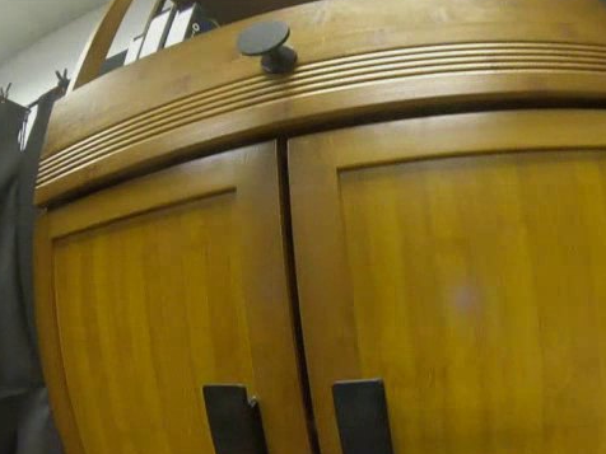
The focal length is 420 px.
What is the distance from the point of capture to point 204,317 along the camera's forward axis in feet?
0.916

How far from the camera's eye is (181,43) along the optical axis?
0.361 m

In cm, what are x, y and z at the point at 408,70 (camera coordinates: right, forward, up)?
(6.9, 27.0, 13.2)

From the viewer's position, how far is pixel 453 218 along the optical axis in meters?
0.238

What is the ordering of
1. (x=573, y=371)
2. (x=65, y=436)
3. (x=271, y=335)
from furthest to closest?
1. (x=65, y=436)
2. (x=271, y=335)
3. (x=573, y=371)

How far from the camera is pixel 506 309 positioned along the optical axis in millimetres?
215

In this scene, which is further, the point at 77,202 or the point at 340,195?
the point at 77,202

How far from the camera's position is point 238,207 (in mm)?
288

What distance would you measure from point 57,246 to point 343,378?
0.297 m

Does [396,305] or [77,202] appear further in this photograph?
[77,202]

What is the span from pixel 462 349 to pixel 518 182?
0.125 m

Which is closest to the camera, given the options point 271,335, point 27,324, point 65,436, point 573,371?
point 573,371

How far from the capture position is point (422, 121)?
260 millimetres

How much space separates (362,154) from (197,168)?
125mm

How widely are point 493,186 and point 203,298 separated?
0.214 meters

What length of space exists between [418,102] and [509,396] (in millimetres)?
226

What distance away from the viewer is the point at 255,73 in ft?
1.024

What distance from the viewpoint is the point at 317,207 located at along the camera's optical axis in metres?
0.269

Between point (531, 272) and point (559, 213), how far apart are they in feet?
0.157

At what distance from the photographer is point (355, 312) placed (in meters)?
0.246

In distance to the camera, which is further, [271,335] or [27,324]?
[27,324]

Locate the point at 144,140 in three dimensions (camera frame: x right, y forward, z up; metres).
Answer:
(-0.137, 0.327, 0.089)

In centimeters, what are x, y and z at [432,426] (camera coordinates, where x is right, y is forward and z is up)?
(7.8, 21.4, -13.9)
